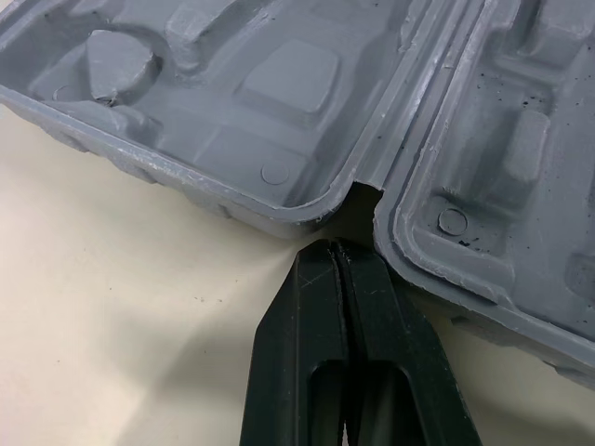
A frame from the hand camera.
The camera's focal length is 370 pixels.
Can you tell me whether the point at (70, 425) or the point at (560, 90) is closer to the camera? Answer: The point at (70, 425).
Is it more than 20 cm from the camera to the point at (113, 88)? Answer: No.
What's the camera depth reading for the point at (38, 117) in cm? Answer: 9.3 cm.
